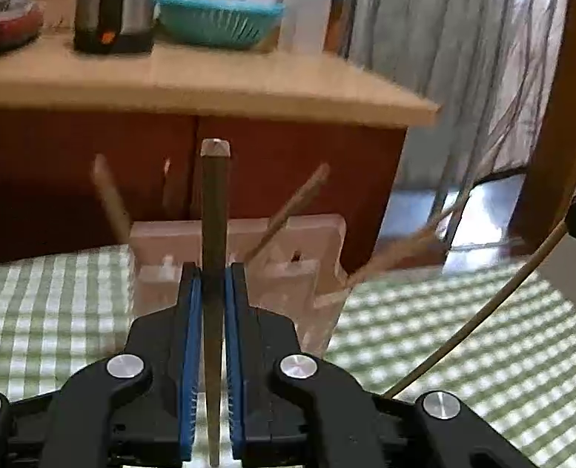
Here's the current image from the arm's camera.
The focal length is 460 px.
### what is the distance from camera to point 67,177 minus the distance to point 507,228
approximately -169 centimeters

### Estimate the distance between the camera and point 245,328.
approximately 10 centimeters

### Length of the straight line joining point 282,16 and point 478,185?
approximately 150 centimeters

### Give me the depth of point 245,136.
approximately 66 centimeters

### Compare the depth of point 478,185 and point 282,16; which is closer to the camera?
point 282,16

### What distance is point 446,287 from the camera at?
approximately 61 centimeters

